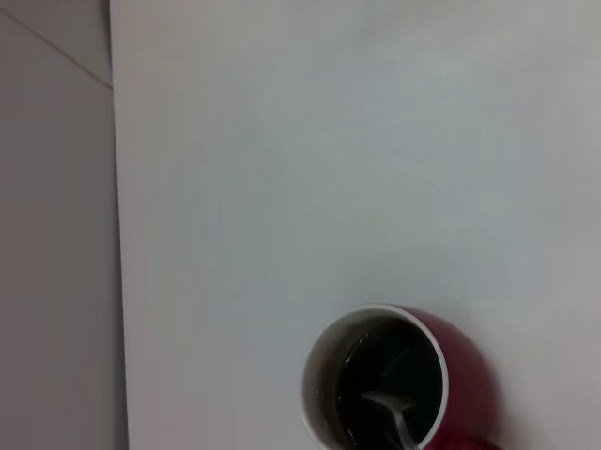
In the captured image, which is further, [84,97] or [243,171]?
[84,97]

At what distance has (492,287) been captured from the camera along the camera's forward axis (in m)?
0.342

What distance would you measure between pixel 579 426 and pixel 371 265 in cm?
15.1

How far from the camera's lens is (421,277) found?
0.366m

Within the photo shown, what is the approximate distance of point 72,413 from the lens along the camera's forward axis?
0.425 meters

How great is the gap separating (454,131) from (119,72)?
1.235 ft

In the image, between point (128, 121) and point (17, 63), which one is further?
point (128, 121)

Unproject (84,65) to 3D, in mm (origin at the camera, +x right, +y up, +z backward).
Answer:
(-212, 164, -582)

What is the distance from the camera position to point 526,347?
32.3 centimetres

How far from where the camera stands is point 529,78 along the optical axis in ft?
1.222

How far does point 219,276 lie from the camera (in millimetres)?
451

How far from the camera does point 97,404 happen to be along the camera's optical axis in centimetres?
44.8

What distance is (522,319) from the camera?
0.328 m

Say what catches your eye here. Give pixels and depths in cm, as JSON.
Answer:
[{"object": "cup", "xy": [394, 380], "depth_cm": 34.2}]

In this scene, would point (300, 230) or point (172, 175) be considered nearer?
point (300, 230)

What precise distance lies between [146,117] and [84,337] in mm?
221

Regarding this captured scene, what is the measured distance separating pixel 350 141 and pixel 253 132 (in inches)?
3.75

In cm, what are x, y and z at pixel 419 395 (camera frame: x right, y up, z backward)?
(7.2, -9.7, -33.3)
